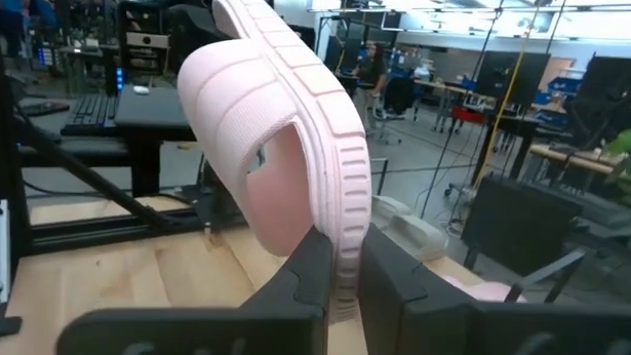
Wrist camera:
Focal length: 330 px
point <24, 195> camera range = 53 centimetres
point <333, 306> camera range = 10 centimetres
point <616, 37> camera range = 388 centimetres
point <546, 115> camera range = 298 centimetres
